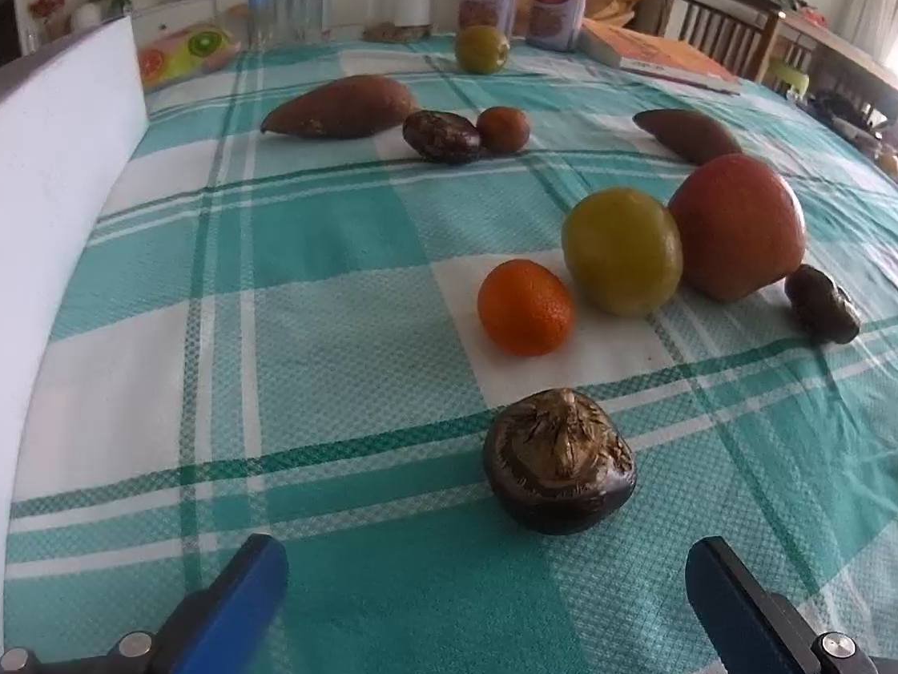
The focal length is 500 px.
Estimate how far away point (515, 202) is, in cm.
23.7
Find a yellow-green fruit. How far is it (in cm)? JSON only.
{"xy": [622, 246], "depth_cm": 16.7}
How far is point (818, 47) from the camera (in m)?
1.996
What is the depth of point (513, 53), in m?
0.435
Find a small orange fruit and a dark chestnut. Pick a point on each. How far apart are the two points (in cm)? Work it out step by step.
Small orange fruit: pixel (524, 304), depth ≈ 15.6 cm
Dark chestnut: pixel (555, 460), depth ≈ 12.3 cm
Offset across the image ≈ 4.6 cm
Depth offset = 15.6 - 12.3 = 3.3 cm
Total distance = √(offset across the image² + depth offset²) = √(4.6² + 3.3²) = 5.7 cm
